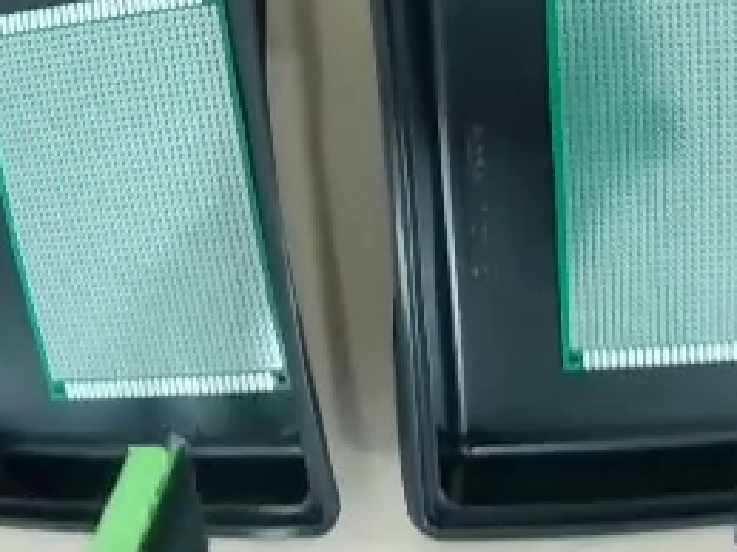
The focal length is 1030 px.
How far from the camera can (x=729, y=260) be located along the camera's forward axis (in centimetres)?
27.4

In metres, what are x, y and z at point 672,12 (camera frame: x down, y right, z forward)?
(-0.067, 0.079, 0.252)

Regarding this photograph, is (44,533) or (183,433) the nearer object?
(183,433)

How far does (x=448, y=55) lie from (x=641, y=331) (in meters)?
0.095

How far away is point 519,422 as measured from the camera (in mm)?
300

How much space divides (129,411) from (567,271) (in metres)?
0.141

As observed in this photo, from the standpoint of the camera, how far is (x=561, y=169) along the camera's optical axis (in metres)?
0.272

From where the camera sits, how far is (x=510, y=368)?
0.294 m

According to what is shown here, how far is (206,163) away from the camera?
0.283m

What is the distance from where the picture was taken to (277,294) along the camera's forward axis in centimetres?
27.5

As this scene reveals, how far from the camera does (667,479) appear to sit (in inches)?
11.12

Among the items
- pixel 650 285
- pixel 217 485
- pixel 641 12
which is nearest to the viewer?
pixel 641 12

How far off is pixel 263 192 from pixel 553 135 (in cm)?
7.8

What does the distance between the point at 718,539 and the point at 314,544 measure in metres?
0.128

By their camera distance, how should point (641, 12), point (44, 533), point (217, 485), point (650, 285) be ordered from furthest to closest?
1. point (44, 533)
2. point (217, 485)
3. point (650, 285)
4. point (641, 12)

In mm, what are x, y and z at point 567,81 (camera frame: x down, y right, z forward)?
(-51, 52, 263)

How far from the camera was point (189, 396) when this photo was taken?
12.19 inches

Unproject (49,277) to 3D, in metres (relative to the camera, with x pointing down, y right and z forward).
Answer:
(0.002, -0.097, 0.303)

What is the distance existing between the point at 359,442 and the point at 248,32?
0.429 ft

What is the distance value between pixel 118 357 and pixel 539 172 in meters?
0.138

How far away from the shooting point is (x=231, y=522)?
29.2cm

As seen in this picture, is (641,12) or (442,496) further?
(442,496)
